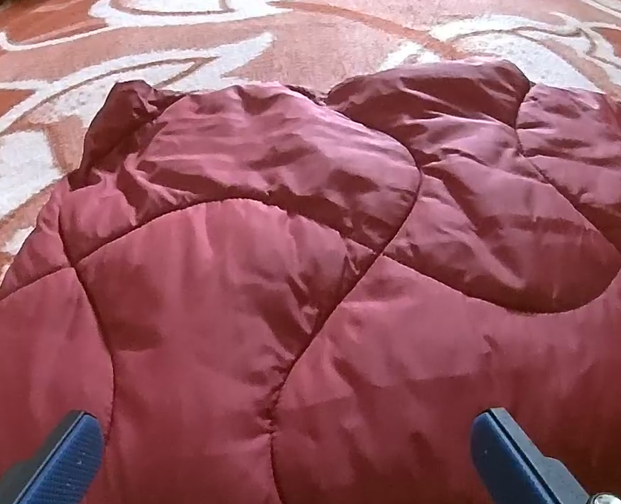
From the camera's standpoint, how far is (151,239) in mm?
186

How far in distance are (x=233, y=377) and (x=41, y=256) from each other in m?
0.122

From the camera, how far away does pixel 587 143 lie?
0.724 ft

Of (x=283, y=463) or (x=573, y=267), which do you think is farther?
(x=573, y=267)

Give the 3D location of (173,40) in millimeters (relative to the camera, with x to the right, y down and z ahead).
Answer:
(-181, -292, 528)

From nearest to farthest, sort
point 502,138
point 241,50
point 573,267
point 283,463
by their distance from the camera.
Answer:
point 283,463, point 573,267, point 502,138, point 241,50

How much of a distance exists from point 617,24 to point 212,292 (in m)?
0.941

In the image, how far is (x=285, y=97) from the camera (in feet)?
0.853

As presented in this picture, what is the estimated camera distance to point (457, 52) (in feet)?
1.614

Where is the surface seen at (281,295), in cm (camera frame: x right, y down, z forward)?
(-1.1, 1.6, 16.4)

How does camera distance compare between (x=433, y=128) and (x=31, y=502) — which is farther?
(x=433, y=128)

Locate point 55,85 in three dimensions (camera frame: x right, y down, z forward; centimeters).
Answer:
(-33.6, -23.1, 48.4)

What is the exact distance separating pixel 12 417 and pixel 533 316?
20.4 centimetres

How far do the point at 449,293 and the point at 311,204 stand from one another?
0.073m

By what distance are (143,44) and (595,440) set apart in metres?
0.637

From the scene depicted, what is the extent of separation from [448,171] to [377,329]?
9.4cm

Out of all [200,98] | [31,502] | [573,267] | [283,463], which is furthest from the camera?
[200,98]

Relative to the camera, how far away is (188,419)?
131 millimetres

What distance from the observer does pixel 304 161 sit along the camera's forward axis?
0.212 meters

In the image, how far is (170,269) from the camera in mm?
173

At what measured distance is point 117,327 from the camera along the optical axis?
6.29 inches

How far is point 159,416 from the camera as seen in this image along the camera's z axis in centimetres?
13.2

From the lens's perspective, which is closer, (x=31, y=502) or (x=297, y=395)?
(x=31, y=502)
